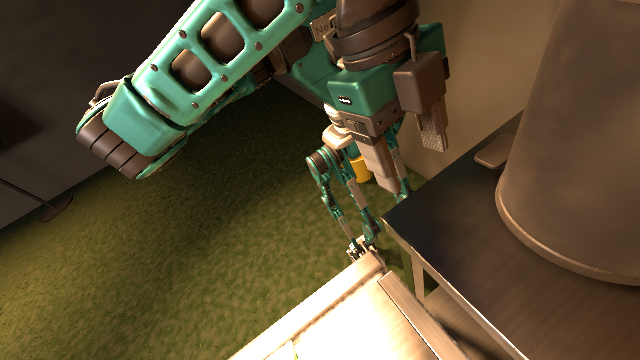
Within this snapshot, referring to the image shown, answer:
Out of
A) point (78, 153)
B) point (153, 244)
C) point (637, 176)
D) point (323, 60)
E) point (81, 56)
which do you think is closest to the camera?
point (637, 176)

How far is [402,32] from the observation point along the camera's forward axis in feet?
0.554

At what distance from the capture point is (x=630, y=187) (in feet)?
0.741

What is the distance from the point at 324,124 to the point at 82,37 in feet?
10.184

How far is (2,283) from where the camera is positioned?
8.104 ft

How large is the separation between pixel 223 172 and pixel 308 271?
4.957 ft

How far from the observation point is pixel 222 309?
4.823ft

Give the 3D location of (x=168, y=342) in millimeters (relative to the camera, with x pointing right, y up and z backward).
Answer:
(-927, -994, -1447)

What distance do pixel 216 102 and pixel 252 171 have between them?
6.507ft

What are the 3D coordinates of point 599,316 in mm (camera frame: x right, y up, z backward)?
(364, -178, -308)

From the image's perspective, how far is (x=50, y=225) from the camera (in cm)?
295.9

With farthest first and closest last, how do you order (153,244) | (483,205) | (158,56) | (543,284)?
1. (153,244)
2. (483,205)
3. (543,284)
4. (158,56)

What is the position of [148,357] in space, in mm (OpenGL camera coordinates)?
(-1035, -1071, -1427)

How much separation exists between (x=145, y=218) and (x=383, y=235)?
234.0 centimetres

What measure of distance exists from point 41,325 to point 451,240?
3058 millimetres

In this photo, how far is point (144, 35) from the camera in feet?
10.024

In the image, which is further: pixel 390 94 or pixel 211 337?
pixel 211 337

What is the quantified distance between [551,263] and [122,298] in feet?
8.099

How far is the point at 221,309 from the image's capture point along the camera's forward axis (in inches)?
57.96

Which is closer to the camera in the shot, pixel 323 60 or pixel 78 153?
pixel 323 60

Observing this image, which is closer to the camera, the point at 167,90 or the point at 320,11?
the point at 167,90

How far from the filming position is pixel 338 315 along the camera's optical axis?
45.5 centimetres

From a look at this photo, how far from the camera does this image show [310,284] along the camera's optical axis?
1.389 metres
